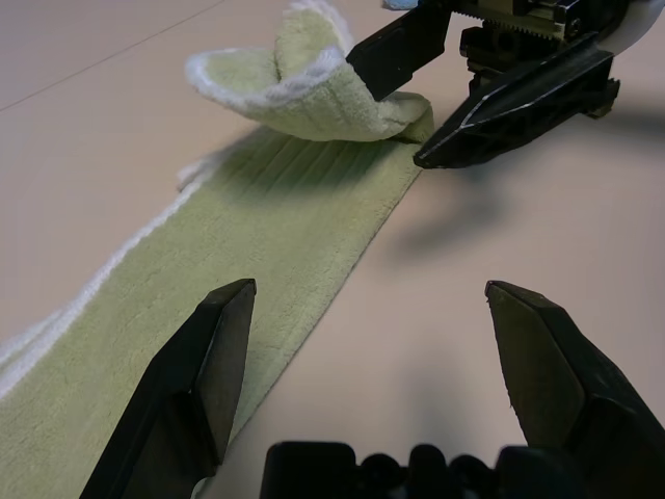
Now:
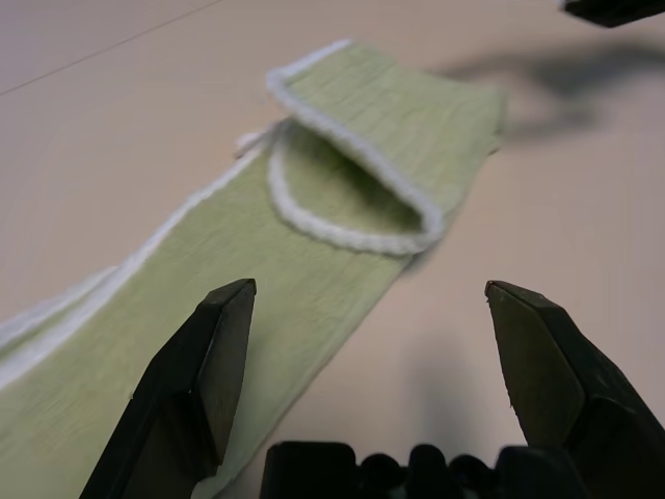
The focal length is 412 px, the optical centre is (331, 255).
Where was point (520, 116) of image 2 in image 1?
hidden
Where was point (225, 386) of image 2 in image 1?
on the gripper
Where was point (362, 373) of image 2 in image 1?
[318, 382]
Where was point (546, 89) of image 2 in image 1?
hidden
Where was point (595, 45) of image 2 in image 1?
hidden
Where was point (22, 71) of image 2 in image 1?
out of view
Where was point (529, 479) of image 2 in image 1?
on the gripper
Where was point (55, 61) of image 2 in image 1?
out of view
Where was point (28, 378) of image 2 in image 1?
out of view
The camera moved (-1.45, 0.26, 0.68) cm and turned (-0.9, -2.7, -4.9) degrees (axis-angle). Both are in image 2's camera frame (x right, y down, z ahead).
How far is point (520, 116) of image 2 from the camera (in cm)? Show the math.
Same point in image 1: hidden, so can't triangulate
Estimated depth ≈ 27.9 cm
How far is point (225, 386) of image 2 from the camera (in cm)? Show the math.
Same point in image 1: it moves with the camera, so can't triangulate
Estimated depth ≈ 9.5 cm
